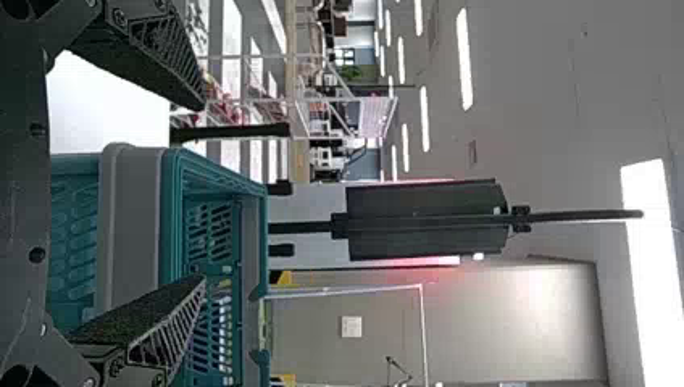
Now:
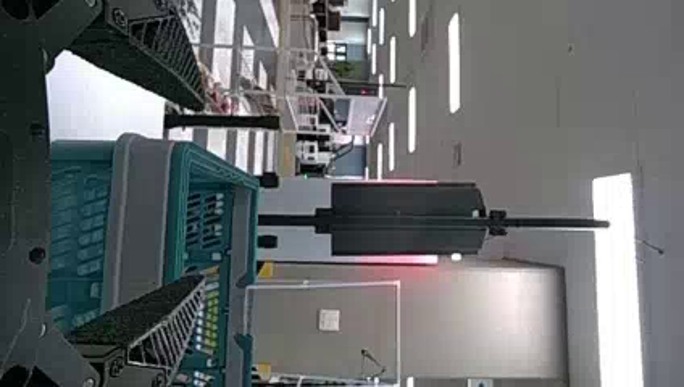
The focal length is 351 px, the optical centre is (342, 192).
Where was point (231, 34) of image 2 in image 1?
[238, 45]
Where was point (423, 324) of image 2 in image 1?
[449, 328]
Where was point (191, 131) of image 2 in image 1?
[204, 144]
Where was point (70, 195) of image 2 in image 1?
[57, 213]
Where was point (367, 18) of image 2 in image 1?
[372, 21]
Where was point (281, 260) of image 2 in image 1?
[300, 268]
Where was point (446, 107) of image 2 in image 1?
[458, 104]
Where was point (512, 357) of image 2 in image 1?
[545, 358]
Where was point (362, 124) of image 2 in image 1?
[374, 126]
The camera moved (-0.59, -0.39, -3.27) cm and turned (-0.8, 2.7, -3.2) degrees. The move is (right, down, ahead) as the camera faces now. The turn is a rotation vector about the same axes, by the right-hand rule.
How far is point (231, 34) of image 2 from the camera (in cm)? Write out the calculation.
Match in image 1: (238, 45)
Lens distortion: small
With the camera's turn undone = (238, 45) rotated by (0.8, -2.7, 3.2) degrees = (228, 31)
Disparity in x = 228 - 231 = -3 px, too small to triangulate
Depth ~ 371.3 cm
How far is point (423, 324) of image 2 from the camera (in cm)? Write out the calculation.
Match in image 1: (449, 328)
Lens distortion: small
With the camera's turn undone = (449, 328) rotated by (0.8, -2.7, 3.2) degrees = (423, 326)
Disparity in y = 326 - 324 = 2 px, too small to triangulate
Depth ~ 222.7 cm
